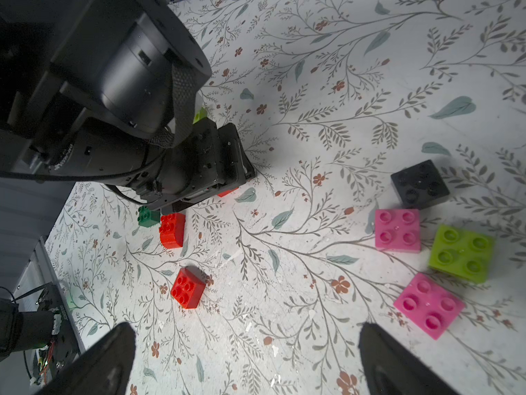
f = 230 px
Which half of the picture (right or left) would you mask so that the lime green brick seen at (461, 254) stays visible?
left
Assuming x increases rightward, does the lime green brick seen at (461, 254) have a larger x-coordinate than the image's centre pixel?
yes
